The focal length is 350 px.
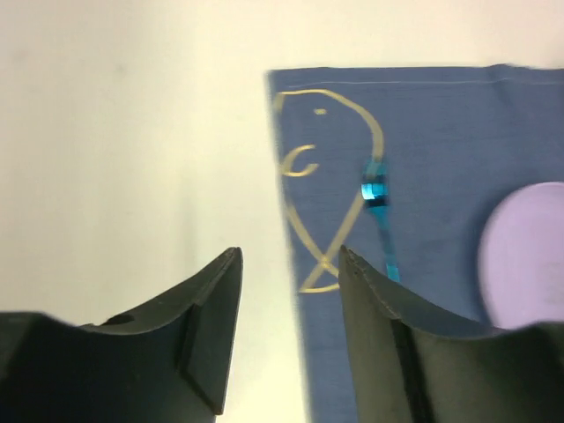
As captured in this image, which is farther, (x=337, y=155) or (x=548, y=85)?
(x=548, y=85)

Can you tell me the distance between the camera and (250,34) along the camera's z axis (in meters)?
0.368

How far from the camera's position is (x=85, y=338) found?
0.043 m

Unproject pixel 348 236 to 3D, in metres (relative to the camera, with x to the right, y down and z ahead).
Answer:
(0.058, 0.023, 0.325)

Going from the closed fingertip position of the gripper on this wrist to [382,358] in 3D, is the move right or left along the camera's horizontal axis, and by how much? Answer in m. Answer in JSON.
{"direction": "right", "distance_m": 0.021}

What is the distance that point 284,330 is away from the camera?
298mm

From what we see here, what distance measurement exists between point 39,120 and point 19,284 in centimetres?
14.8

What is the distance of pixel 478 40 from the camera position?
0.412 m

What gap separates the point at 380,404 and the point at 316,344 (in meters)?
0.225

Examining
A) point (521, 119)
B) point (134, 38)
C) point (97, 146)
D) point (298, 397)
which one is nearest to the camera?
point (298, 397)

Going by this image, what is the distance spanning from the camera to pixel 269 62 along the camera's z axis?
0.362m

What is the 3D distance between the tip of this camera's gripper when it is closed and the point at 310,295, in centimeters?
16.8

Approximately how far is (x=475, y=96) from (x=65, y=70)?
43.3cm

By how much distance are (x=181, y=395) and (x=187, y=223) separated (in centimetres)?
24.8

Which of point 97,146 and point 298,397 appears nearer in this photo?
point 298,397

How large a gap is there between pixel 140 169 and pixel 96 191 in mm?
42

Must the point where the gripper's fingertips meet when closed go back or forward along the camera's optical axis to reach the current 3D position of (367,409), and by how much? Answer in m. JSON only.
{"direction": "back", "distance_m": 0.052}

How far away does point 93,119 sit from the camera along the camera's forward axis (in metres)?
0.320

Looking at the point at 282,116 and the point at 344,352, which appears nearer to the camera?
the point at 344,352

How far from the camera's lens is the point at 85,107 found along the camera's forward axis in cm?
32.2

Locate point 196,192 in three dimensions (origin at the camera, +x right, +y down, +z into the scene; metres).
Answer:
(-0.083, -0.018, 0.317)

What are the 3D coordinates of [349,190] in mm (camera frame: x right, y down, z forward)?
(62, -21, 338)

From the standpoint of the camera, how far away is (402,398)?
0.068m

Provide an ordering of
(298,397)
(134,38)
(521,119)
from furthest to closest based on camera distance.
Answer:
(521,119), (134,38), (298,397)

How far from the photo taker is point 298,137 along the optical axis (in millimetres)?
344

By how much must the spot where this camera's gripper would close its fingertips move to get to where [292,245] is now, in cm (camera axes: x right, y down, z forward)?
(0.4, 1.1, 16.6)

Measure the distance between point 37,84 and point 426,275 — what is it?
0.410 meters
